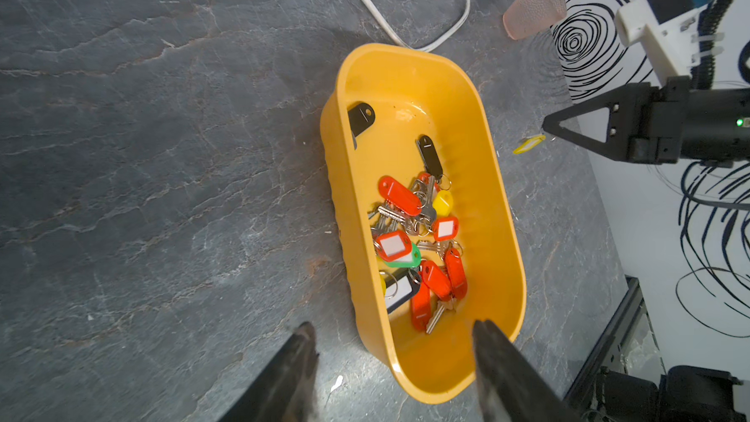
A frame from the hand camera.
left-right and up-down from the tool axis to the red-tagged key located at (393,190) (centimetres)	0.1 to the left, 4.7 down
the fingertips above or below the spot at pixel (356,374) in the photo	above
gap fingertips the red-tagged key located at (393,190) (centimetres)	17.7
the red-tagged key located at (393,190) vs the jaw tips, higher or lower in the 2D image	higher
